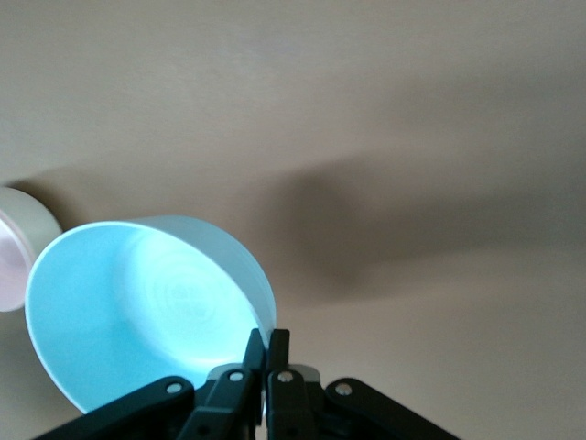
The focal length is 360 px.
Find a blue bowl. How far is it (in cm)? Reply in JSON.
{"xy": [139, 302], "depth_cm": 19.4}
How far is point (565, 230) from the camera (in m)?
0.25
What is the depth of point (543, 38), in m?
0.21
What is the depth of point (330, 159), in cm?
26.5
